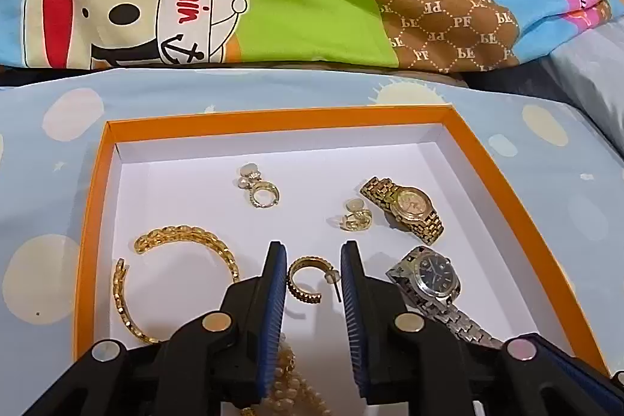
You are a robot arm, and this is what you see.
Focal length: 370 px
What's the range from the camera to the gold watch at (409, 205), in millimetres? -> 187 millimetres from the camera.
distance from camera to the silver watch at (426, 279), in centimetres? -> Maybe 15.3 centimetres.
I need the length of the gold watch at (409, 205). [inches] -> I'd put the gold watch at (409, 205) at 1.9 inches.
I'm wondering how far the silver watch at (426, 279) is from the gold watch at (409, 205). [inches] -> Around 1.8 inches.
